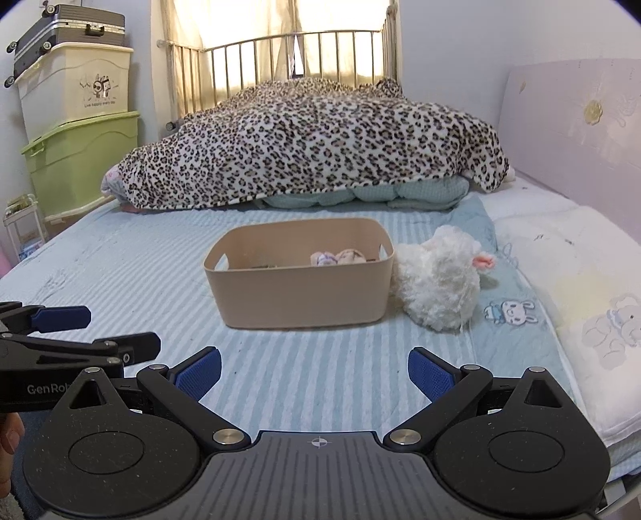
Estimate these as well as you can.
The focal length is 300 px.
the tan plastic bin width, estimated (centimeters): 27.2
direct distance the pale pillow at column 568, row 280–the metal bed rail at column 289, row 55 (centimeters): 221.8
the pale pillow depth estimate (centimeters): 42.1
